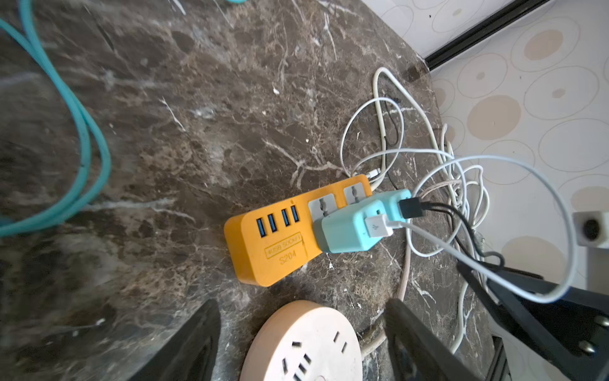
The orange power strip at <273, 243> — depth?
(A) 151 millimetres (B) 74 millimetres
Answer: A
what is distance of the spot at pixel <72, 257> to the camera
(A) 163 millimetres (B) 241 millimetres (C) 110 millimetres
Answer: C
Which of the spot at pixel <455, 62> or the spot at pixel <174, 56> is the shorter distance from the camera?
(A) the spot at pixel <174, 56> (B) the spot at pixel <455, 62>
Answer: A
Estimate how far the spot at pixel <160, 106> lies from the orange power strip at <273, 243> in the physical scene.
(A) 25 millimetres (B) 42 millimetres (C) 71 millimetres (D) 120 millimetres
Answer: D
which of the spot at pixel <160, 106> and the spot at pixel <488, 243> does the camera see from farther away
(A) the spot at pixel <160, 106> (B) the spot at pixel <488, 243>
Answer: B
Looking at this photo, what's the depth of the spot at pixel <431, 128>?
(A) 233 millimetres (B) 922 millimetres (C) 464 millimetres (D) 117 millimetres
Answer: C
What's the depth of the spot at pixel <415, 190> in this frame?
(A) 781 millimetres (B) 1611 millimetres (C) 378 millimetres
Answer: C
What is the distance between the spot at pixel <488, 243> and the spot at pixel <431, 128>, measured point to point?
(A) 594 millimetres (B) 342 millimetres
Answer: B
